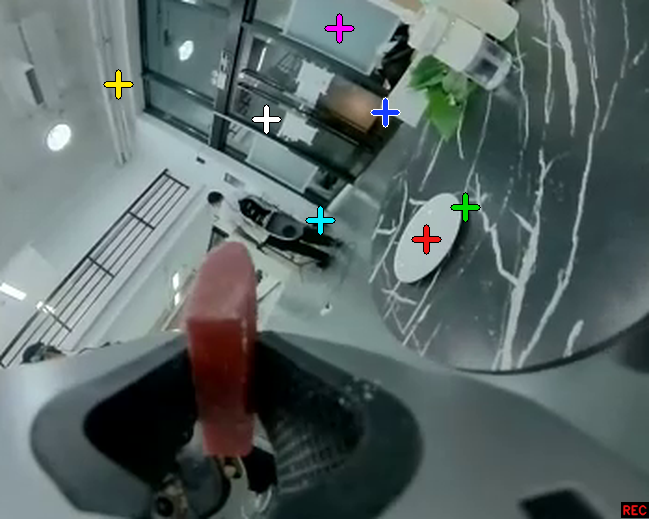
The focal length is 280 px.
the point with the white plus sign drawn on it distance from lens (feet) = 14
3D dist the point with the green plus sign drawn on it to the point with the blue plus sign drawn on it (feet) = 13
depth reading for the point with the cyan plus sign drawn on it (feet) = 18
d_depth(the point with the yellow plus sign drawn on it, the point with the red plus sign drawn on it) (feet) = 10
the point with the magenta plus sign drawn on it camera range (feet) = 9
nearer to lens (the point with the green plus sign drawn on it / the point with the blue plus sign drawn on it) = point with the green plus sign drawn on it
